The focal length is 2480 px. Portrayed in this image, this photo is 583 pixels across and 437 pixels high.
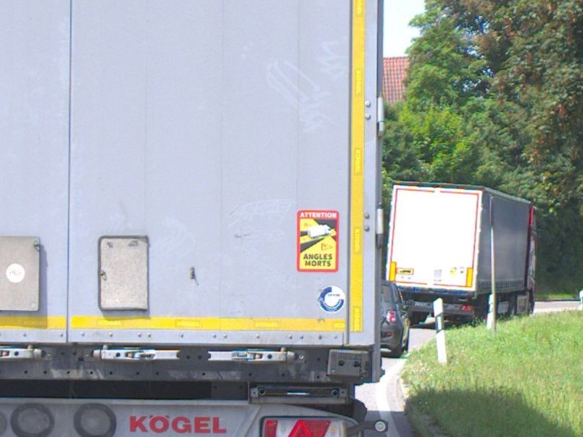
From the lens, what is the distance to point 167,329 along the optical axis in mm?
10011

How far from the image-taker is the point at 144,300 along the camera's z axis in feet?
33.8

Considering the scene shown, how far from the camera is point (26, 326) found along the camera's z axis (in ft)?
32.8

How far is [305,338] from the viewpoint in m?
10.0

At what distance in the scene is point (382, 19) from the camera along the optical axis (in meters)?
10.0

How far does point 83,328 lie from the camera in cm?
1005

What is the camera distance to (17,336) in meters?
10.0
